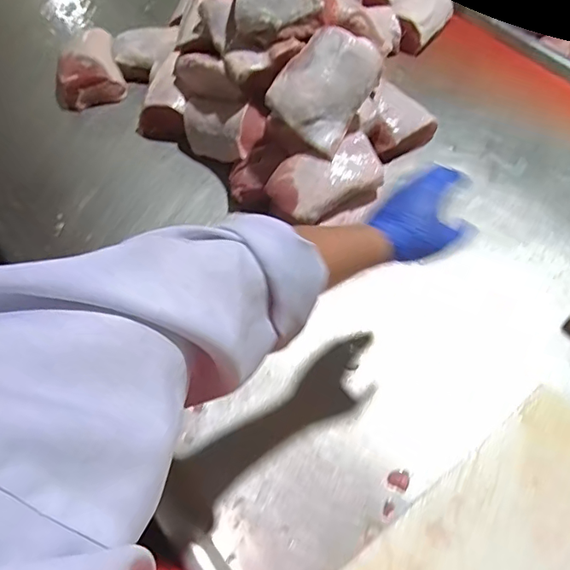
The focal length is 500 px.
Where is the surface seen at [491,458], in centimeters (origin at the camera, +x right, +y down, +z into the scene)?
(19.9, 16.8, 48.2)

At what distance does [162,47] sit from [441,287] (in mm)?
721

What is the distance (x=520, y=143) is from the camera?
95.9 centimetres

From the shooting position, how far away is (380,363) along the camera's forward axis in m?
0.725

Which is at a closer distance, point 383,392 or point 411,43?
point 383,392

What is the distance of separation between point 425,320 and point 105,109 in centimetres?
74.0

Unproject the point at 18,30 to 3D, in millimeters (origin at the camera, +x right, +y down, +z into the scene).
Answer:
(-680, -650, 1273)

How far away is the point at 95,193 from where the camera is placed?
89.5cm

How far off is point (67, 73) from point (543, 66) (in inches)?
40.49

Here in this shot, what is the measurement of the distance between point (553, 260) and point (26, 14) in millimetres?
1354

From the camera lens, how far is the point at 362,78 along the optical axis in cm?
75.1

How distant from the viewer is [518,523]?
45.4 centimetres

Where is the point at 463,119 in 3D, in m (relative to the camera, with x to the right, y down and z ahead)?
(0.353, -0.326, 0.987)

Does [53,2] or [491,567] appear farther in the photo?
[53,2]

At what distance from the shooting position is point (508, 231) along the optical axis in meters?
0.843

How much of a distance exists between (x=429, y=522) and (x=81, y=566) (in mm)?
359

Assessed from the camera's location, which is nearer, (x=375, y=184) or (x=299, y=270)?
(x=299, y=270)

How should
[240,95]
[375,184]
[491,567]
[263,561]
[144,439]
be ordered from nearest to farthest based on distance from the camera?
[144,439] → [491,567] → [263,561] → [375,184] → [240,95]

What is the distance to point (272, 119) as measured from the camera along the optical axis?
0.850 metres

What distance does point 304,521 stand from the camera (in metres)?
0.625

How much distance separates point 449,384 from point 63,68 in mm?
935

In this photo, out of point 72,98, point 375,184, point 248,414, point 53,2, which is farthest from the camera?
point 53,2

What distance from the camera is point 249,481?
648 mm
